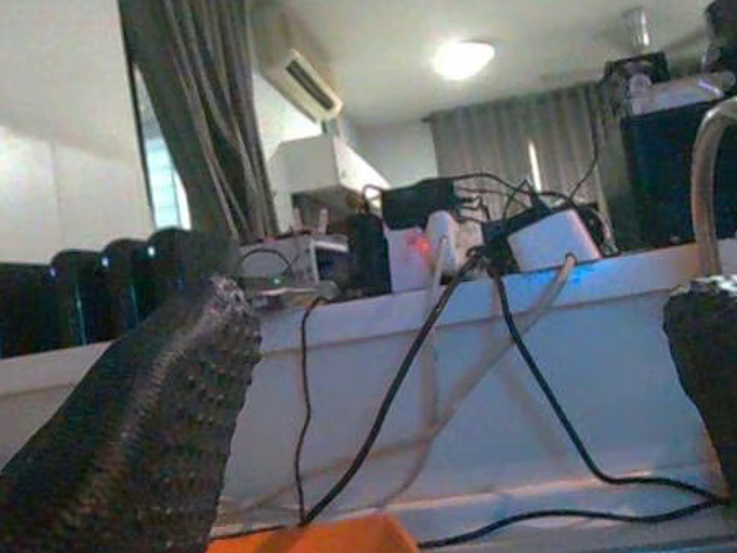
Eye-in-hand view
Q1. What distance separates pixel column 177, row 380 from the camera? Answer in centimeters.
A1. 7.7 cm.

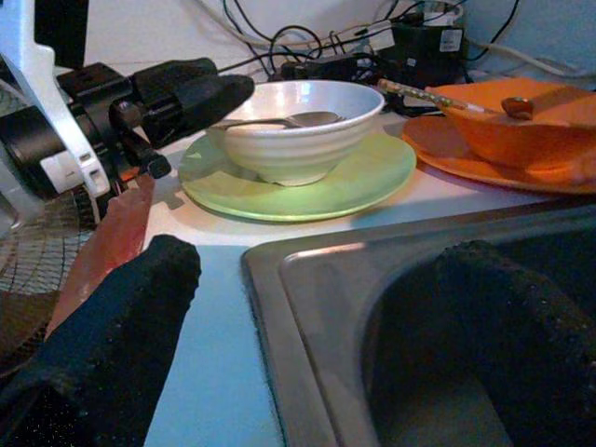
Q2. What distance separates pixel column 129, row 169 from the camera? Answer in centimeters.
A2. 21.3 cm.

